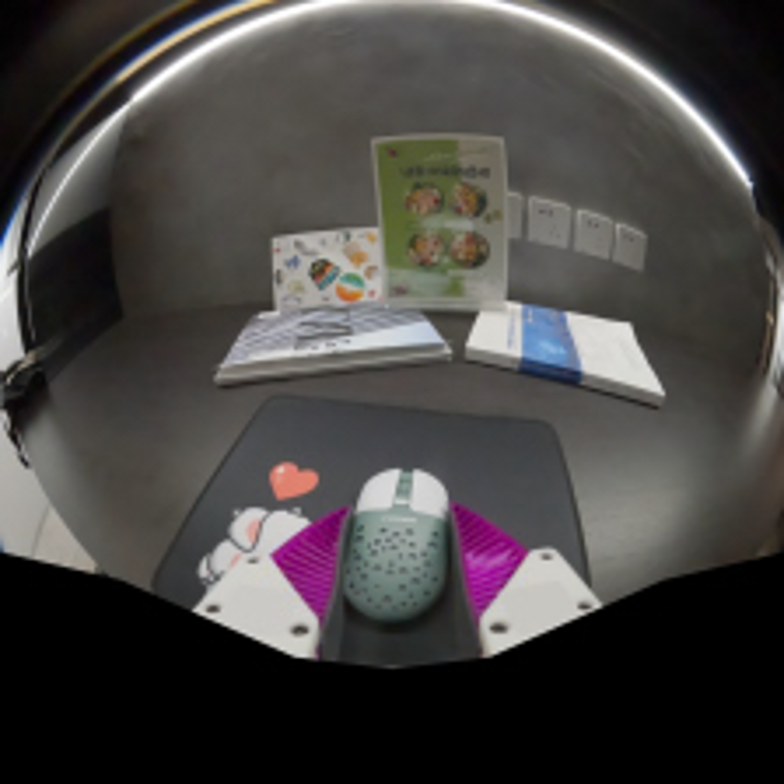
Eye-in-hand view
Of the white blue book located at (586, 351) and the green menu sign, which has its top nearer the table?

the white blue book

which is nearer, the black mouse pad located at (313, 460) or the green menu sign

the black mouse pad

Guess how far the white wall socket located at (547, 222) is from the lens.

452 mm

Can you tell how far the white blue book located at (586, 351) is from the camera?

369 mm

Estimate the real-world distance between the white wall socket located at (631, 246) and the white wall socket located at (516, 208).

276 mm

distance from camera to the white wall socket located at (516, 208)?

451 mm

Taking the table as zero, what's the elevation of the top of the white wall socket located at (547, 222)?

230 mm

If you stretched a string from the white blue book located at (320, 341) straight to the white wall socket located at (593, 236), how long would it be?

546 mm

